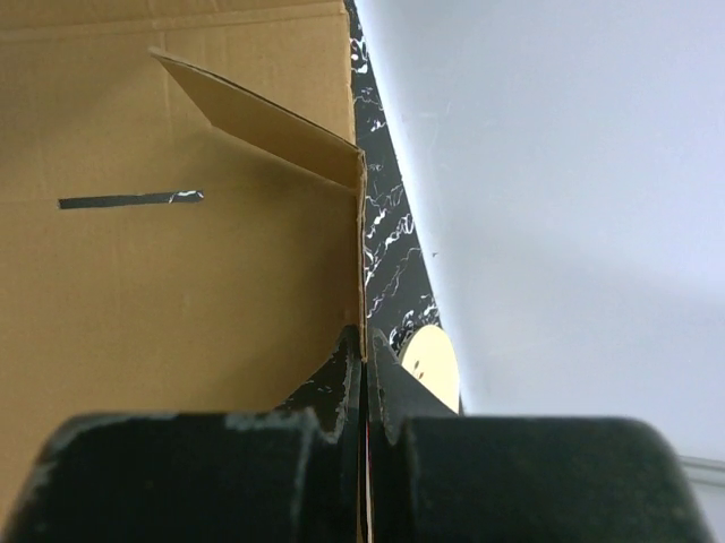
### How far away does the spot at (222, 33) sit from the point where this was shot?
Approximately 16.1 cm.

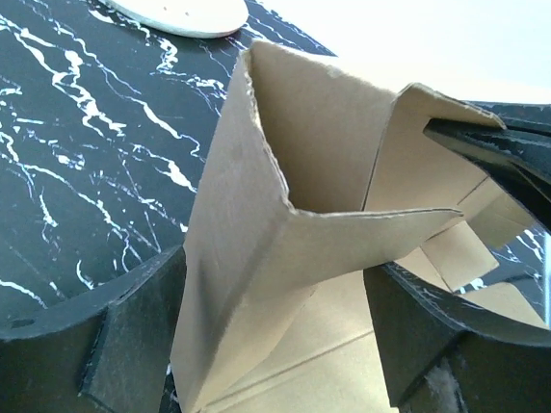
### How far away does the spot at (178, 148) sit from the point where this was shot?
Approximately 33.3 cm.

